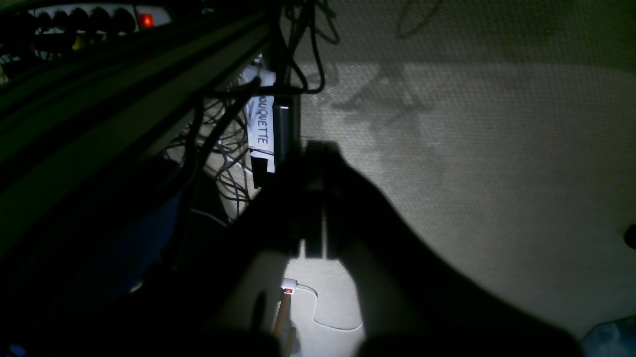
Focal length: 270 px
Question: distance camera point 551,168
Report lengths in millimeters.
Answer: 471 mm.

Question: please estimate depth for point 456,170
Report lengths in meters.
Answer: 0.485 m.

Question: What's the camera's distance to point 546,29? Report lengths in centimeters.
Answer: 35.7 cm.

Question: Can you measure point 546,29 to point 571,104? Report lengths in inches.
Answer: 5.1 in.

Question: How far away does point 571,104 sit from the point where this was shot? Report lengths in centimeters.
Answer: 40.9 cm.

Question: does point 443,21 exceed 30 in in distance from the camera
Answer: No.

